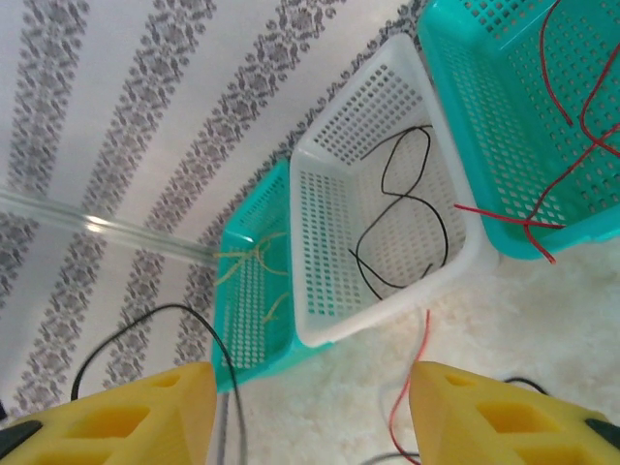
[request] sideways move needed to align with the teal basket located at (517,144), in inches? Digits only. Count left as positive.
[reply] -8.1
[request] Estimate how much forward motion is left before the fingertips draw even with the teal basket located at (517,144). (in inches) Digits only.
[reply] 12.0
